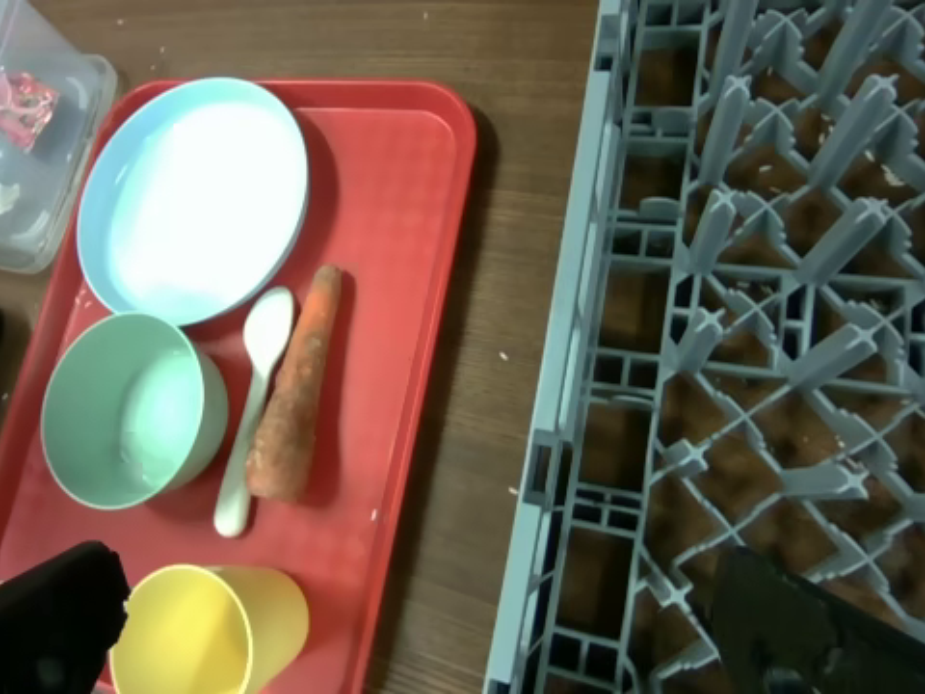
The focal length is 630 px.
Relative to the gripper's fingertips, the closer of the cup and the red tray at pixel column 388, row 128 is the cup.
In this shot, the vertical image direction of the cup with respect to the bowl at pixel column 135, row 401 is down.
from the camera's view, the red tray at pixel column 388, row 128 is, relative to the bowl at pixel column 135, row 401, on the right.
